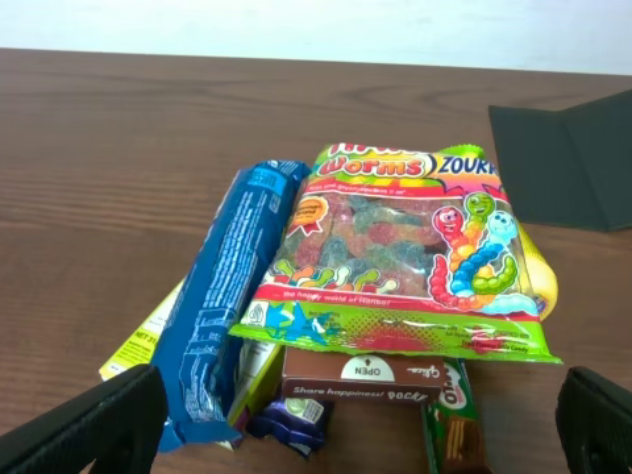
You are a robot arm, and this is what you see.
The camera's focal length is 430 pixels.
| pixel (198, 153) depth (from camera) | 0.43 m |
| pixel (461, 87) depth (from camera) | 0.51 m |
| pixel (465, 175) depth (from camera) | 0.24 m |
